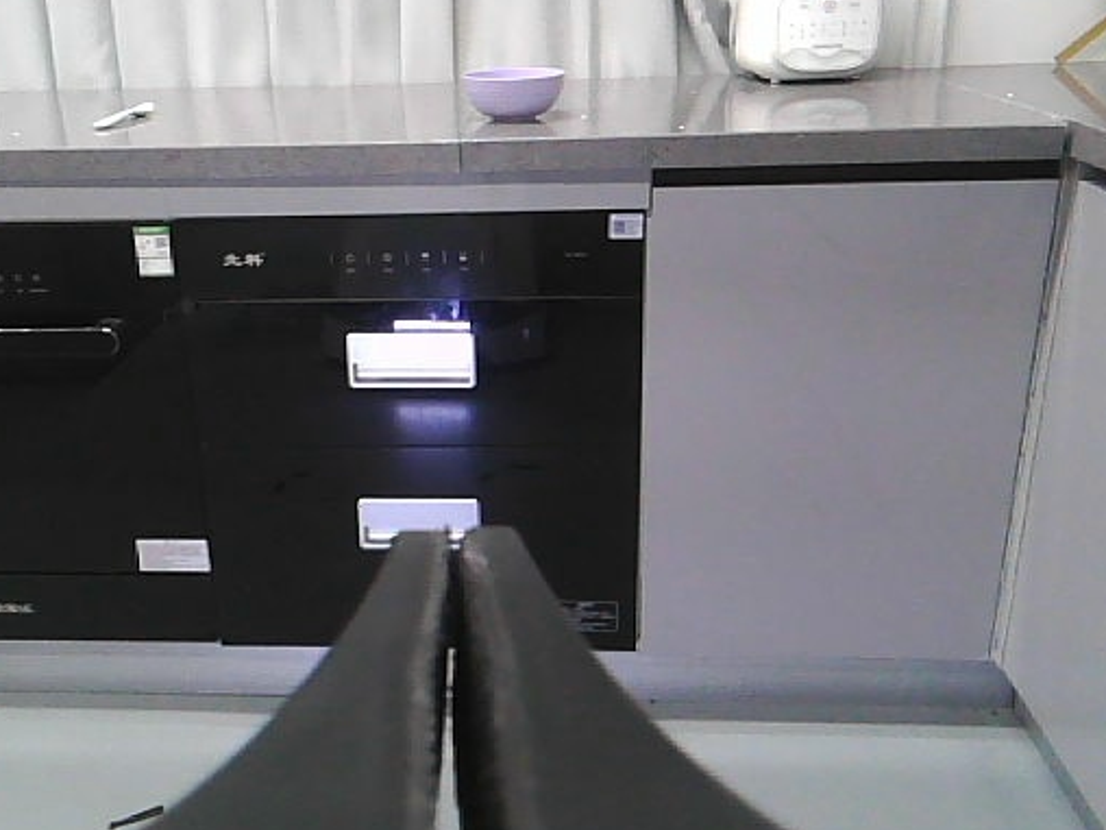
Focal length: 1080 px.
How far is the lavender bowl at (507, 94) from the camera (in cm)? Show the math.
True size: about 11.6 cm
Opposite edges: (467, 94), (558, 94)
Size in the image = 558 - 467 = 91 px
Depth = focal length * true size / size in the image = 1080 * 11.6 / 91 = 137.7 cm
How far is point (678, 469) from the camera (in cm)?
140.3
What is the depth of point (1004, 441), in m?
1.35
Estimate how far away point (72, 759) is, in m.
1.51
